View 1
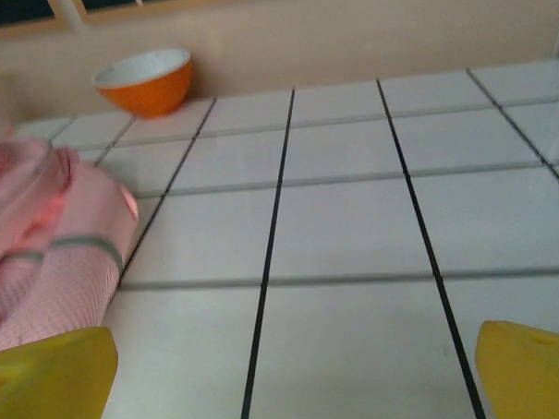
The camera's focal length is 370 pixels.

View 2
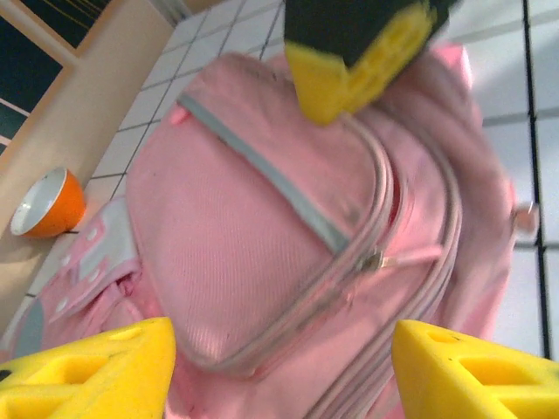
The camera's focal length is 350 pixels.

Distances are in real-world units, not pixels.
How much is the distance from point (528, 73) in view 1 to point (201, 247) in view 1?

Around 38.6 cm

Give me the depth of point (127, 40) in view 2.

Around 68.1 cm

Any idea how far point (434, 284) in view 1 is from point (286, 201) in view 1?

Around 12.3 cm

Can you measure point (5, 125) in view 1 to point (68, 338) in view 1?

Around 51.3 cm

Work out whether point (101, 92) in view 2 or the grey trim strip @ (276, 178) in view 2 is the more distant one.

Point (101, 92) in view 2

